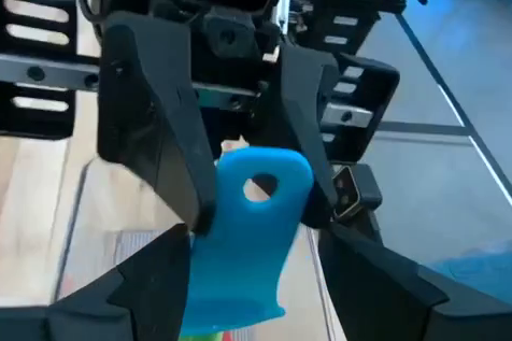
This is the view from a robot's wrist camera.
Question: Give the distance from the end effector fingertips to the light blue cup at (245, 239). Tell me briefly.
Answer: About 0.7 centimetres from the light blue cup at (245, 239).

